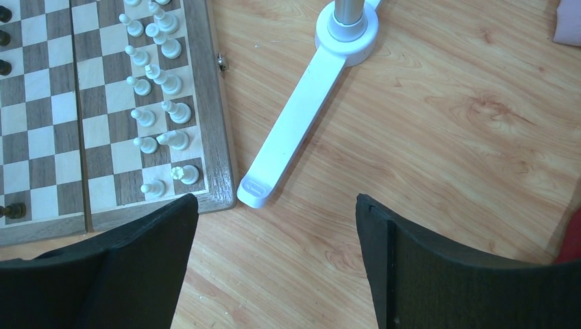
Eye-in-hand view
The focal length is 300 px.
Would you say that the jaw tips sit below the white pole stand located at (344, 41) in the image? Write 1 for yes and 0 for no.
1
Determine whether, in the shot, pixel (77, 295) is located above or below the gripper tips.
below
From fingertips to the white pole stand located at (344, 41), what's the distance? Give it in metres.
0.182 m
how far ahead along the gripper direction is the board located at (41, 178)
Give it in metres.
0.095 m
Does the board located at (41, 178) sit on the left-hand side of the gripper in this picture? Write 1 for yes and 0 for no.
1
